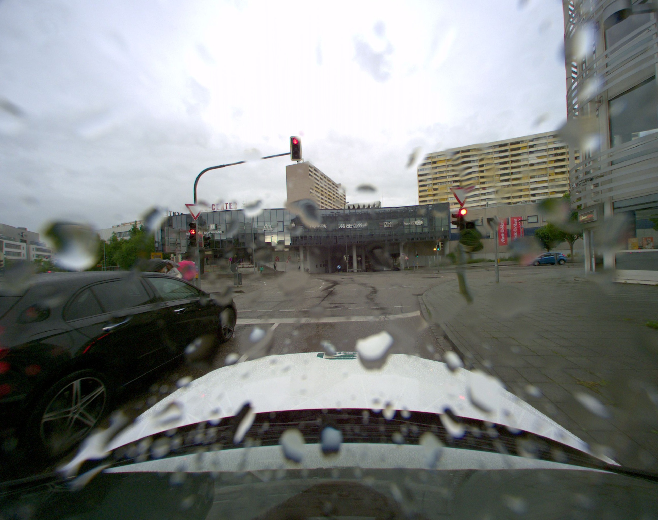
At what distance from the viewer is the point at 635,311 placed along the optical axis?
504 cm

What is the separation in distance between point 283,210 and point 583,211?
137ft

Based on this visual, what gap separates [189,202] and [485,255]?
5596 centimetres

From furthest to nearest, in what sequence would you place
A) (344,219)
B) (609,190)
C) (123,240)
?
1. (123,240)
2. (344,219)
3. (609,190)

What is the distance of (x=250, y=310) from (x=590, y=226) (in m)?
15.0

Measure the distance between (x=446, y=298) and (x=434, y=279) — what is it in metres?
7.88

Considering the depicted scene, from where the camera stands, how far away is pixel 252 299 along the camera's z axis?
9415 millimetres

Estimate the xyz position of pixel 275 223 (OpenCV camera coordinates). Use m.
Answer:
(-11.02, -6.58, 46.73)

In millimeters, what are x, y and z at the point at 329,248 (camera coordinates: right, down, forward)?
(-1052, -2502, 63093)

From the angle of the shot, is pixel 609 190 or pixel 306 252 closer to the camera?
pixel 609 190

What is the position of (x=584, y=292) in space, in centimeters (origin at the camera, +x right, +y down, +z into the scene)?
(779, 104, 765)

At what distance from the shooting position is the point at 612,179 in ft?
32.0

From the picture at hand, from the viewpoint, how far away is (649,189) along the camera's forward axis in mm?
8696

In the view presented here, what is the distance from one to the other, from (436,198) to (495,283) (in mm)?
5583

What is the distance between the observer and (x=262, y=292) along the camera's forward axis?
463 inches

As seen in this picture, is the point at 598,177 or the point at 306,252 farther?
the point at 306,252

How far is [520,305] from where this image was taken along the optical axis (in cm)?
642

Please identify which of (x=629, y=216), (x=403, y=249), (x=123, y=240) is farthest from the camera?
(x=123, y=240)

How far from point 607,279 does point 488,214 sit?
1874 inches

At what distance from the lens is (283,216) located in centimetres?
4680

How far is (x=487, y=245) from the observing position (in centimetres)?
5153

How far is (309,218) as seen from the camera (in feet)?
158

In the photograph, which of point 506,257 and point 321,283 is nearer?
point 321,283
